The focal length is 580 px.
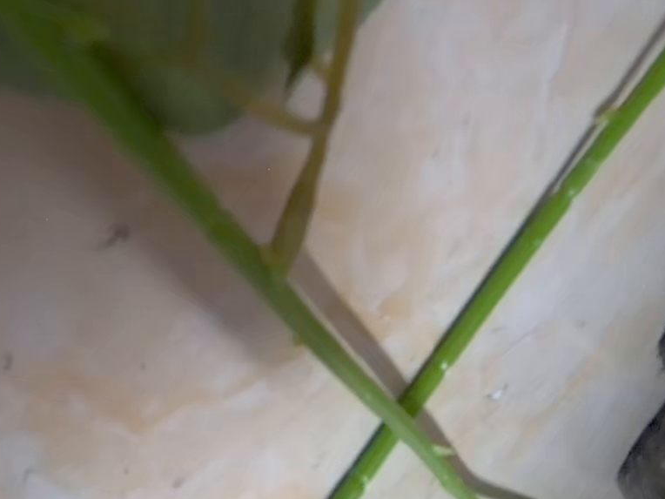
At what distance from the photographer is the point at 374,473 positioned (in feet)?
0.537

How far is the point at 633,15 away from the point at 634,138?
0.045 metres

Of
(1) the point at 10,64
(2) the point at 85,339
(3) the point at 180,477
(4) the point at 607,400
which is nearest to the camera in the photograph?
(1) the point at 10,64

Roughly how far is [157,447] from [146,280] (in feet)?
0.115

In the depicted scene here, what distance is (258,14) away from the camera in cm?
8.0

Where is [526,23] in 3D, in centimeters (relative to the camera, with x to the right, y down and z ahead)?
(3.4, -4.0, 12.8)

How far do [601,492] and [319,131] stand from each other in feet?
1.422

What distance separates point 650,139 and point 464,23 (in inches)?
4.37

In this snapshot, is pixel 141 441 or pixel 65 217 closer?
pixel 65 217

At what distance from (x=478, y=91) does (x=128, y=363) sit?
3.29 inches

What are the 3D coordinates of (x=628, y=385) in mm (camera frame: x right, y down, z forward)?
(142, 66, 344)

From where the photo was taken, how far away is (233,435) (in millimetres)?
118

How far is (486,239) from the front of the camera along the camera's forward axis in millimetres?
158

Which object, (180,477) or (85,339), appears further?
(180,477)

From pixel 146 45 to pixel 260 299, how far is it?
0.161 feet

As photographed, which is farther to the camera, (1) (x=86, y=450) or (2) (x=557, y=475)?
(2) (x=557, y=475)

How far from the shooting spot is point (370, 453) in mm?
164

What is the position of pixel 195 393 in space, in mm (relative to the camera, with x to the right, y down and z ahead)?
(-25, 25, 104)

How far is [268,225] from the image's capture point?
0.099 m

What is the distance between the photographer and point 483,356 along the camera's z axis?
193 millimetres

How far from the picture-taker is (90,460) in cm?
9.2

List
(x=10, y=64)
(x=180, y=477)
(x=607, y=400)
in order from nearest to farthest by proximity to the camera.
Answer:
1. (x=10, y=64)
2. (x=180, y=477)
3. (x=607, y=400)

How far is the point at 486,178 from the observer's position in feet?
0.474
